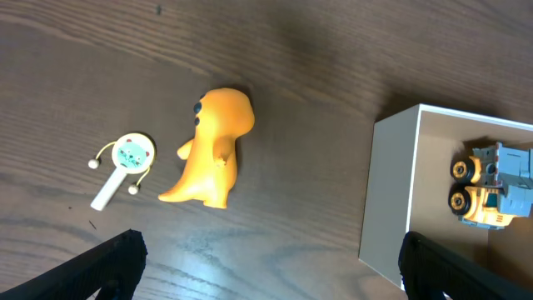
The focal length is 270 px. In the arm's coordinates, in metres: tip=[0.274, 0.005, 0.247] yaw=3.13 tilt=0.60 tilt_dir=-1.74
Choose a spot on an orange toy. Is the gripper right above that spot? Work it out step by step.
Orange toy: pixel (225, 120)
Where the gripper would land: (246, 203)
Gap right in the picture ≈ -0.027 m
Gap up in the picture ≈ 0.093 m
Picture right, in the arm's axes = (cos(yaw), sin(yaw)) = (cos(3.13), sin(3.13)) = (-1.000, 0.012)
Picture up, in the arm's axes = (-sin(yaw), cos(yaw)) = (-0.012, -1.000)
Move = gap right × picture right + gap up × picture up = -0.027 × (-1.000, 0.012) + 0.093 × (-0.012, -1.000) = (0.026, -0.093) m
Goal = tip + move = (0.274, 0.005) + (0.026, -0.093) = (0.300, -0.088) m
Distance to move = √(0.026² + (-0.093)²) = 0.097 m
Lined up (within 0.02 m)? 0.097 ≥ 0.02, so no
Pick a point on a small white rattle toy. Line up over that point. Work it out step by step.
Small white rattle toy: pixel (134, 149)
Where the gripper would land: (246, 203)
Gap right in the picture ≈ -0.141 m
Gap up in the picture ≈ 0.065 m
Picture right, in the arm's axes = (cos(yaw), sin(yaw)) = (cos(3.13), sin(3.13)) = (-1.000, 0.012)
Picture up, in the arm's axes = (-sin(yaw), cos(yaw)) = (-0.012, -1.000)
Move = gap right × picture right + gap up × picture up = -0.141 × (-1.000, 0.012) + 0.065 × (-0.012, -1.000) = (0.140, -0.067) m
Goal = tip + move = (0.274, 0.005) + (0.140, -0.067) = (0.414, -0.062) m
Distance to move = √(0.140² + (-0.067)²) = 0.155 m
Lined up already (within 0.02 m)? 0.155 ≥ 0.02, so no
